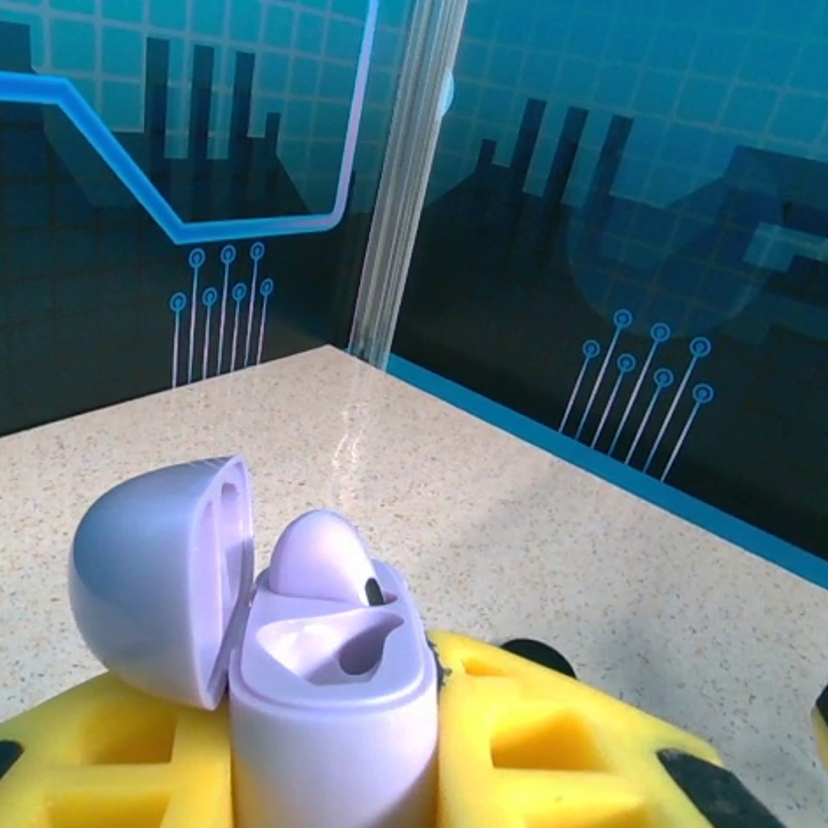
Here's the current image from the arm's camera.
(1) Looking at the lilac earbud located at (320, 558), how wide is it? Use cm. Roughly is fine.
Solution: About 1 centimetre
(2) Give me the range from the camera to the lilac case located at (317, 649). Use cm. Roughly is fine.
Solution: About 7 centimetres
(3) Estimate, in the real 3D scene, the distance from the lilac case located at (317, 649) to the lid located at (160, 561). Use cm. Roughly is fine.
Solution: About 2 centimetres
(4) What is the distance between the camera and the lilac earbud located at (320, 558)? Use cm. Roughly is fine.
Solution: About 8 centimetres
